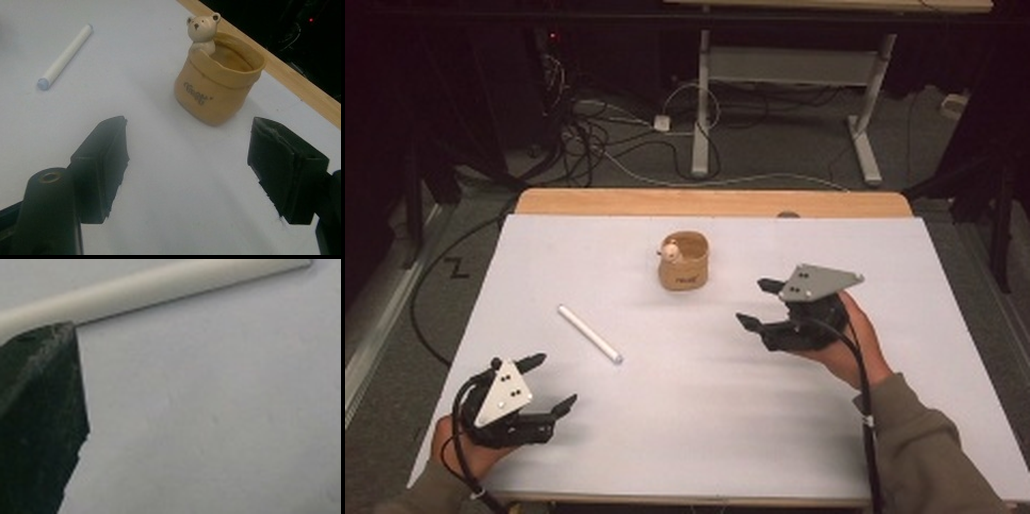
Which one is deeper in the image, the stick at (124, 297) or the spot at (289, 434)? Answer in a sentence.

The stick at (124, 297) is farther.

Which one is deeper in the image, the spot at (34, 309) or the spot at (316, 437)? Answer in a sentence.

The spot at (34, 309) is farther.

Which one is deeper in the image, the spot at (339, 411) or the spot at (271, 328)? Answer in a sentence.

The spot at (271, 328) is farther.

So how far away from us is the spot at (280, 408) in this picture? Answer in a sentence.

The depth is 5.9 inches.

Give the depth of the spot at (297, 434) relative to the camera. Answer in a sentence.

The camera is 5.6 inches from the spot at (297, 434).

